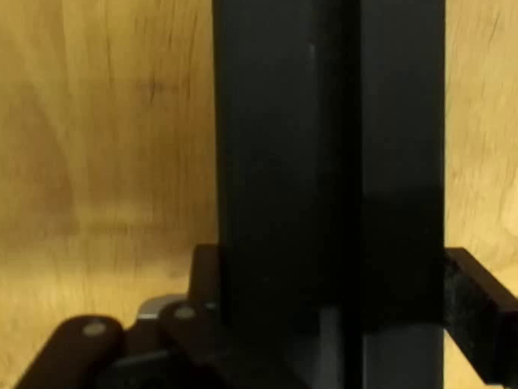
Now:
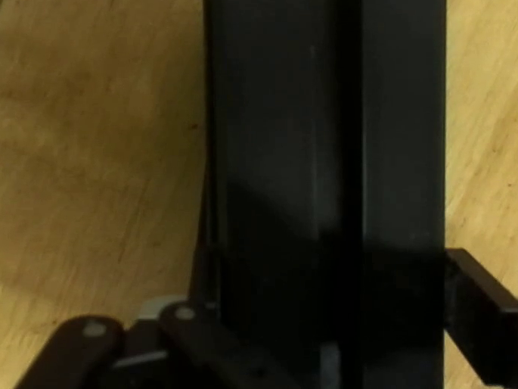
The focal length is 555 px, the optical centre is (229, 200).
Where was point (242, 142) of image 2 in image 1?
moved
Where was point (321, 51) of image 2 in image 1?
moved
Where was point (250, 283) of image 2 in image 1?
moved
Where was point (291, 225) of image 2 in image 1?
moved
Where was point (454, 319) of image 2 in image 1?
on the gripper
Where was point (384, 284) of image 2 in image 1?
moved
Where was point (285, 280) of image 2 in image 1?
moved
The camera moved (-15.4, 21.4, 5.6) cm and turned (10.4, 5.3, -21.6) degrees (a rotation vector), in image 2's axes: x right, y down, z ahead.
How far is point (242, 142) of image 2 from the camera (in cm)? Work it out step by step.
In image 1: it moved, so can't triangulate
Depth ~ 13.7 cm
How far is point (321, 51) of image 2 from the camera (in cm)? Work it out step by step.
In image 1: it moved, so can't triangulate
Depth ~ 14.5 cm
